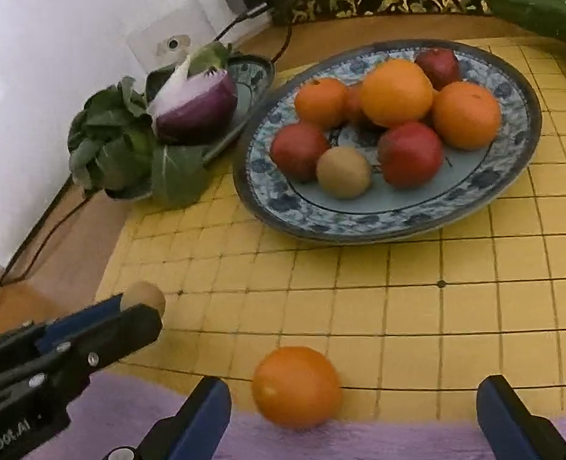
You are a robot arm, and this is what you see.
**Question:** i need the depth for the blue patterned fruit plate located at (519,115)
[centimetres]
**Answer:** 16.2 cm

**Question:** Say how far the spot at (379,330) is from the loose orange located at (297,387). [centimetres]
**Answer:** 4.7 cm

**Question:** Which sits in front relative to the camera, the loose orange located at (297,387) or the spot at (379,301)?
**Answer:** The loose orange located at (297,387)

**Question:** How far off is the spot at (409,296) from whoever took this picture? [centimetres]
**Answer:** 14.8 cm

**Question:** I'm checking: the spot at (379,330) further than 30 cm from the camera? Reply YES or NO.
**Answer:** NO

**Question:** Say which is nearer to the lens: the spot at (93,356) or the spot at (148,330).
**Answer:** The spot at (93,356)

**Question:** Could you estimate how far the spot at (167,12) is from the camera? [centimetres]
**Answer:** 37.3 cm

